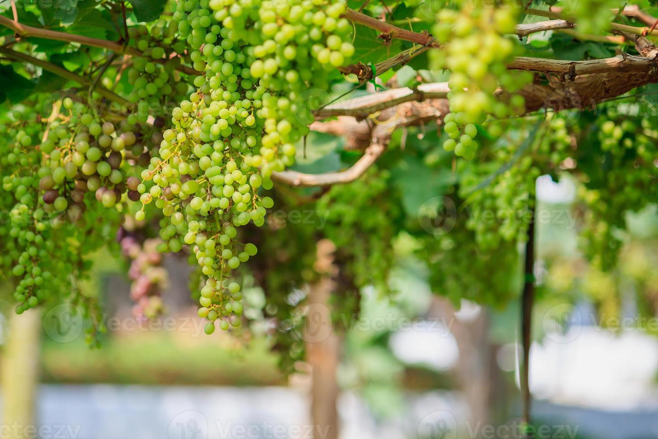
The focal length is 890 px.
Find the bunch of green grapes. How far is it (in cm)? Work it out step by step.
Position in the image: (508, 182)
Edges: (476, 241), (553, 113)
Size in pixels = √((553 − 476)² + (241 − 113)²) = 149 px
Physical size ≈ 25.5 cm
Depth = focal length × physical size / size in pixels = 890 × 25.5 / 149 = 152.3 cm
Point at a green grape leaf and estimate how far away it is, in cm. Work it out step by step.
Position in the image: (419, 182)
Edges: (392, 181), (452, 182)
Size in pixels = √((452 − 392)² + (182 − 181)²) = 60 px
Physical size ≈ 11.2 cm
Depth = focal length × physical size / size in pixels = 890 × 11.2 / 60 = 166.1 cm
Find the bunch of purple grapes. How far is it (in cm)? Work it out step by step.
Position in the image: (145, 274)
Edges: (136, 236), (153, 317)
Size in pixels = √((153 − 136)² + (317 − 236)²) = 83 px
Physical size ≈ 16.0 cm
Depth = focal length × physical size / size in pixels = 890 × 16.0 / 83 = 171.6 cm
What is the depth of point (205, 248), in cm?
108.1
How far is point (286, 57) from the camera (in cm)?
97.8
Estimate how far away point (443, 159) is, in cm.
171.0
